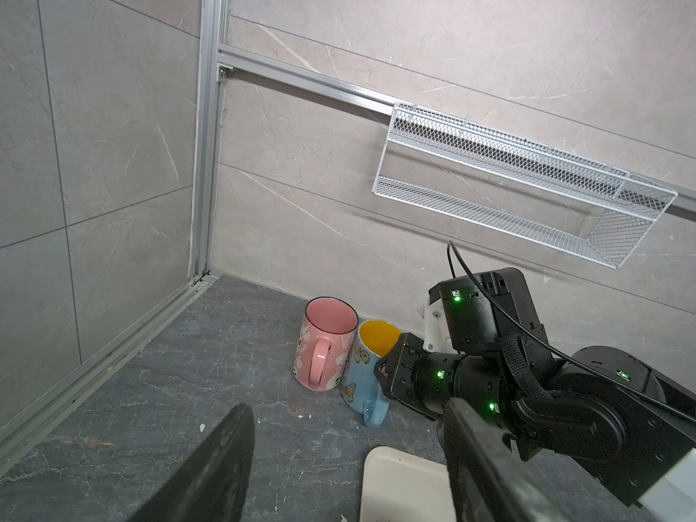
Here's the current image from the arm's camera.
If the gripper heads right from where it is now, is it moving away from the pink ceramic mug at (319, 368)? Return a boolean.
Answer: True
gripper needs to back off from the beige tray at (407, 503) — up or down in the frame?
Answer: Up.
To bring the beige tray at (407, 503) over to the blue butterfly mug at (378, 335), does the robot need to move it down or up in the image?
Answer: Up.
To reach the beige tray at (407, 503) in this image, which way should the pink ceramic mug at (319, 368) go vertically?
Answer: Down.
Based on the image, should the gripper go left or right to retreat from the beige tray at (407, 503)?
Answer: Left.
